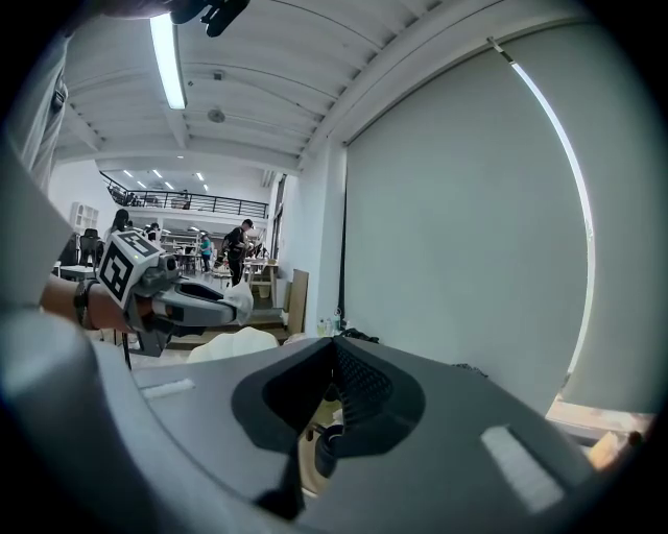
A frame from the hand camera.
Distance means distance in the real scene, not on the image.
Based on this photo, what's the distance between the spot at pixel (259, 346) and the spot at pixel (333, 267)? 103.5 cm
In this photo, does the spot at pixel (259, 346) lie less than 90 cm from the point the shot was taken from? no
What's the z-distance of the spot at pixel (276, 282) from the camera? 263.0 cm
